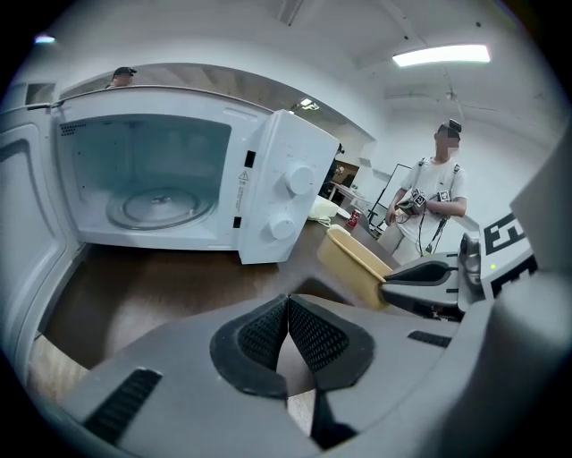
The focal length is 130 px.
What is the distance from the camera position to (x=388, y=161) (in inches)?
95.12

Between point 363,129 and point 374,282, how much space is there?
3.543m

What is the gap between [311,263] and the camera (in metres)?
0.328

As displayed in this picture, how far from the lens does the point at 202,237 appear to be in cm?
21.0

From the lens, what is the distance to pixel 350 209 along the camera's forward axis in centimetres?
130.1

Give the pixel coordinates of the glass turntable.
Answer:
(160,205)

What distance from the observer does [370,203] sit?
279.2cm

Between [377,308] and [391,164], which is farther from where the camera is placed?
[391,164]

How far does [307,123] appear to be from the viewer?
0.138m

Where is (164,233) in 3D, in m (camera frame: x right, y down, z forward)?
(-0.205, 0.008, 0.182)

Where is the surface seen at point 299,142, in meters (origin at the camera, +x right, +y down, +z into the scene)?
(0.016, -0.105, 0.149)

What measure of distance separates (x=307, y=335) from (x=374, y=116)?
3902 mm

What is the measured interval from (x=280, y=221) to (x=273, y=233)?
0.021 metres

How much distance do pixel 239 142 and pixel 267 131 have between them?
0.129 feet

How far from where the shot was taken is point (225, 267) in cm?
22.9

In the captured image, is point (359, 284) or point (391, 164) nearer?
point (359, 284)

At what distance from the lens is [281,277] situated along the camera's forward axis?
257 millimetres

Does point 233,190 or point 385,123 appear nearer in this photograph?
point 233,190
